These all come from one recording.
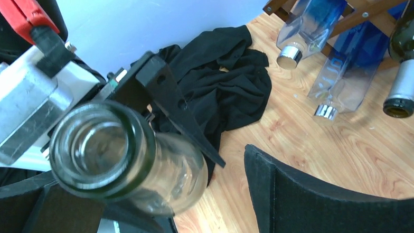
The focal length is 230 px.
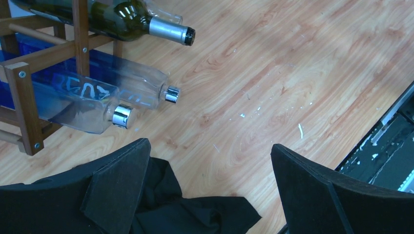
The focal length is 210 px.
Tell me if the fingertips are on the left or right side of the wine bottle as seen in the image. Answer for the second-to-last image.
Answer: left
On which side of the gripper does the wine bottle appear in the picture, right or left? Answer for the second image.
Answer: left
